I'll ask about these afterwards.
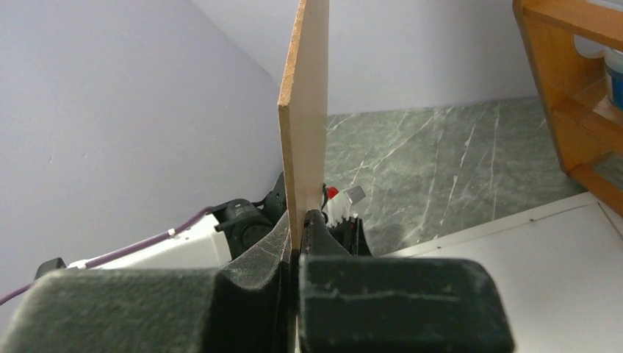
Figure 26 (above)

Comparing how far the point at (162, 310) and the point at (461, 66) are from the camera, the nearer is the point at (162, 310).
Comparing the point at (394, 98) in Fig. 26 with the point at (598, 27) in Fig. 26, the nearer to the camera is the point at (598, 27) in Fig. 26.
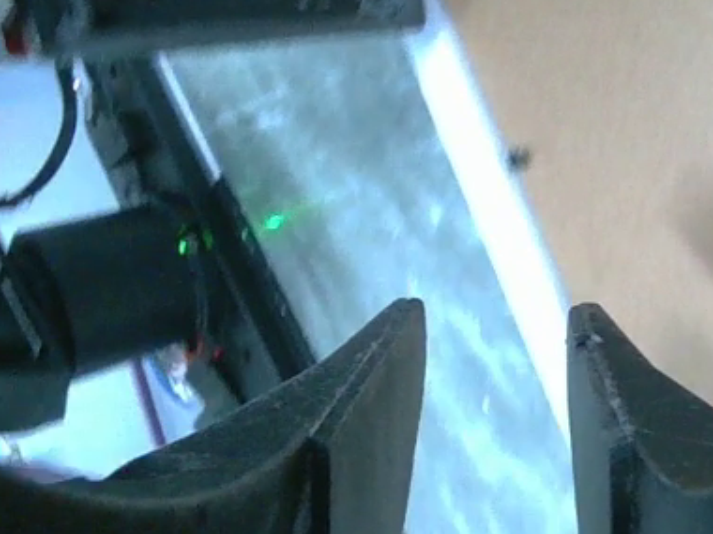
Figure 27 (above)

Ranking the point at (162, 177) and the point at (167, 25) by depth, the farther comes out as the point at (162, 177).
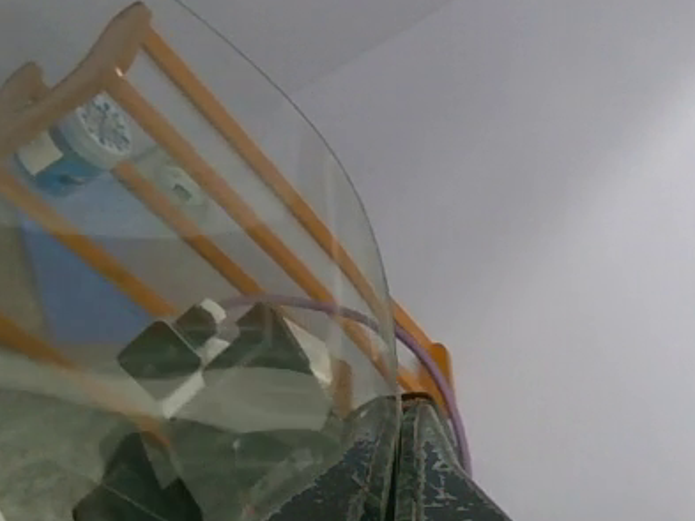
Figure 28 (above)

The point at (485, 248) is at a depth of 0.96 metres.
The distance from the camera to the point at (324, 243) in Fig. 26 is 0.10 metres.
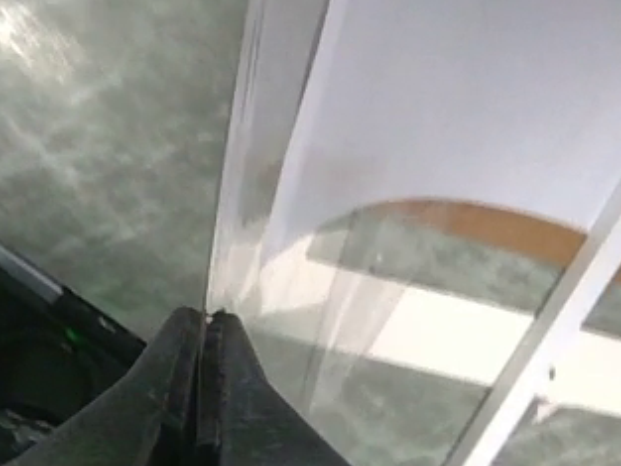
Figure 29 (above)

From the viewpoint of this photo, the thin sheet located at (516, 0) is 0.38 metres away.
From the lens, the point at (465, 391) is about 0.49 metres away.
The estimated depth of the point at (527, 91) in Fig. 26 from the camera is 0.54 metres.
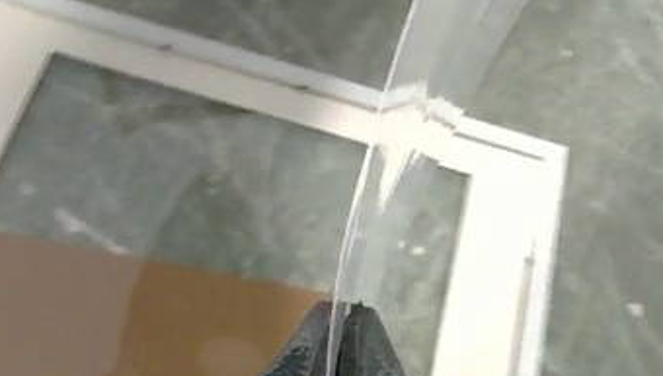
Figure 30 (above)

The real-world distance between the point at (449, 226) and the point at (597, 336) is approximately 0.13 metres.
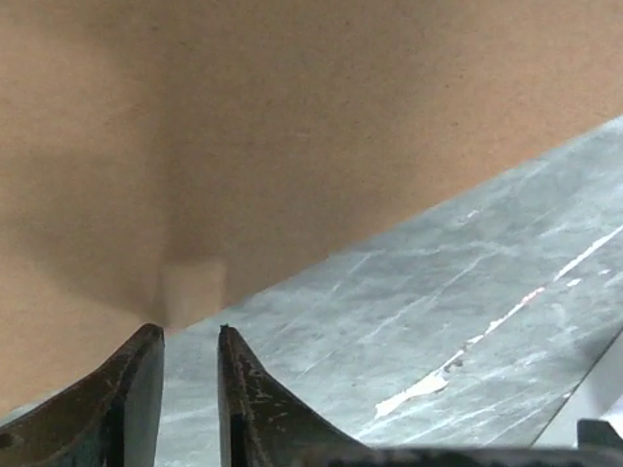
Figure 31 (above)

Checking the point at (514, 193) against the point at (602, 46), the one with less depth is the point at (602, 46).
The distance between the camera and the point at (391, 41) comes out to 0.11 metres.
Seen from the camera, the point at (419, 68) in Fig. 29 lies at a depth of 0.39 metres.
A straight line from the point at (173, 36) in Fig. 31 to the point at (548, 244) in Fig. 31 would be 0.12 metres long.
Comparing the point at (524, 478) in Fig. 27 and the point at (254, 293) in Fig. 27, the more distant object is the point at (254, 293) in Fig. 27.
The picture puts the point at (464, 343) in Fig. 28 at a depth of 0.97 metres.
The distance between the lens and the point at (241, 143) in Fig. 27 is 0.33 metres.
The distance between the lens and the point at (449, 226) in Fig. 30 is 0.59 metres.
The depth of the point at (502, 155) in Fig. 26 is 0.52 metres.
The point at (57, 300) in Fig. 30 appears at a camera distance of 0.52 metres.
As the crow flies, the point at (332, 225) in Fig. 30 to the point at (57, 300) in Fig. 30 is 0.18 metres.
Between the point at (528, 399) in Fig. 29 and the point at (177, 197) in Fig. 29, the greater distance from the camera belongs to the point at (528, 399) in Fig. 29.
